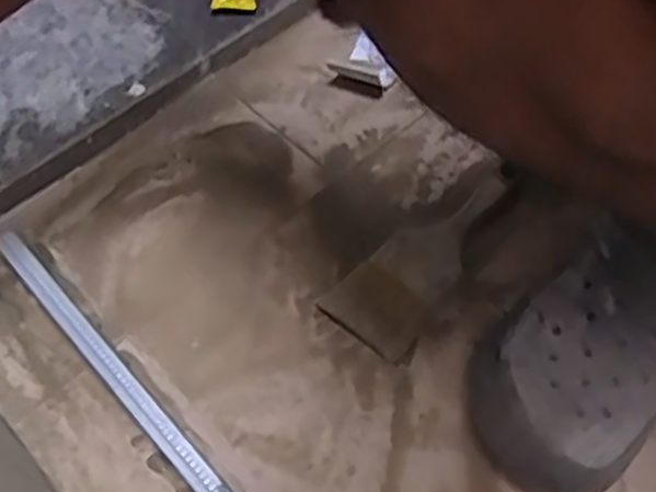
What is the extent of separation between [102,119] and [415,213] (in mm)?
270

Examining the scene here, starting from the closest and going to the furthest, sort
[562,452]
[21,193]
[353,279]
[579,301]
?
[562,452] → [579,301] → [353,279] → [21,193]

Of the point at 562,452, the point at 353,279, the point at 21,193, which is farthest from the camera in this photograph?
the point at 21,193

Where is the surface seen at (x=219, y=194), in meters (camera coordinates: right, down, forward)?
(-0.086, -0.039, 0.629)

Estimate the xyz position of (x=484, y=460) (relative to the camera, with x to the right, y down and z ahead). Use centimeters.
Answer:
(9.8, 13.6, 48.8)

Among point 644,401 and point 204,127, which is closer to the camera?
point 644,401

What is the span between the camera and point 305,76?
0.699 meters

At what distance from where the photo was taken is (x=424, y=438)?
498mm

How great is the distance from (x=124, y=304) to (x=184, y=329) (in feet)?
0.173

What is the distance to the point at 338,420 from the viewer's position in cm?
51.0

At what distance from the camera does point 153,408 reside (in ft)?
1.615

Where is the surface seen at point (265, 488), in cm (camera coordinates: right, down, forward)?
(-4.0, 15.4, 49.1)

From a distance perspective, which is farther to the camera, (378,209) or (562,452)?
(378,209)

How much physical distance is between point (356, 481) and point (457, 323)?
13.0cm

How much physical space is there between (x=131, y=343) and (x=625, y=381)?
0.330 meters

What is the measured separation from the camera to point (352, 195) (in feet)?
2.027

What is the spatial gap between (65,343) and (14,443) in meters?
0.082

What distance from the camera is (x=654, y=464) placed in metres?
0.475

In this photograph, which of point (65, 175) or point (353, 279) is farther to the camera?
point (65, 175)

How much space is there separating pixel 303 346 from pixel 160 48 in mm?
313

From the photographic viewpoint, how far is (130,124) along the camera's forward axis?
668 millimetres

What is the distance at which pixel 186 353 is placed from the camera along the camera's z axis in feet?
1.814

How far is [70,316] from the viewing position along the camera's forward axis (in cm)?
54.2
